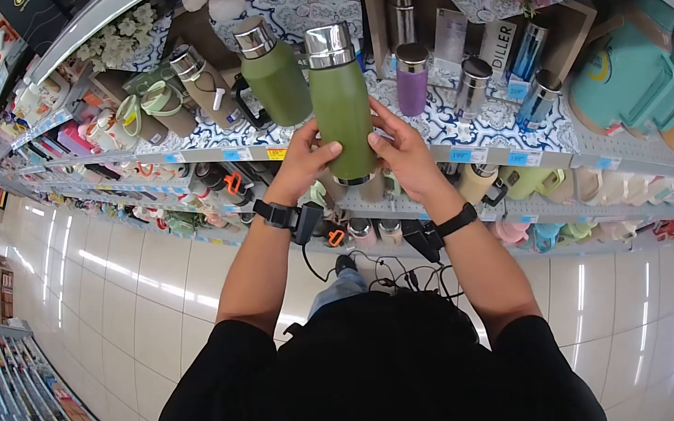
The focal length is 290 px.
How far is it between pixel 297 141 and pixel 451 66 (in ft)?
1.269

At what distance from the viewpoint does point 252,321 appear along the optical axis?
0.403 metres

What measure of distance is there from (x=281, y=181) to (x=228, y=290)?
0.186 metres

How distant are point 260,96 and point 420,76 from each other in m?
0.293

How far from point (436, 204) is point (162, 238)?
76.74 inches

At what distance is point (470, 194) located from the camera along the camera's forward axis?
84.4 centimetres

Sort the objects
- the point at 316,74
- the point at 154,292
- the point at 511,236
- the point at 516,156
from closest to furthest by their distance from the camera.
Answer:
1. the point at 316,74
2. the point at 516,156
3. the point at 511,236
4. the point at 154,292

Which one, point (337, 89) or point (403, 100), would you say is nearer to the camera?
point (337, 89)

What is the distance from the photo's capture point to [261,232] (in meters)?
0.421

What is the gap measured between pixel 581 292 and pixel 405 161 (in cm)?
401.5

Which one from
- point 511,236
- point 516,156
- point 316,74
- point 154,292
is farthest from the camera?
point 154,292

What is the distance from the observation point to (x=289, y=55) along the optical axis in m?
0.451

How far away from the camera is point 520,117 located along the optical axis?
474 millimetres

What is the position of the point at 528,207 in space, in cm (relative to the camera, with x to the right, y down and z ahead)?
(69.2, -0.2, 86.7)

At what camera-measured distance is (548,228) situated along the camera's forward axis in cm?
97.2

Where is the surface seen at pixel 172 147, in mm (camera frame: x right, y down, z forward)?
(-445, -162, 663)

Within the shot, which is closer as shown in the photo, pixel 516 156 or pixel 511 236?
pixel 516 156

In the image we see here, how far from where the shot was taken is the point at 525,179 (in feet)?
2.730

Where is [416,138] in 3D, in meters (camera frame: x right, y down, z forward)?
(0.113, -0.103, 0.388)

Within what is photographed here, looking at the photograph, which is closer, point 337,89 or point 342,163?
point 337,89

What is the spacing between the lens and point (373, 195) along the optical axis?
99.1 centimetres

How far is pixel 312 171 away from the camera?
39.8 cm

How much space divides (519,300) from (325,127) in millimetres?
372
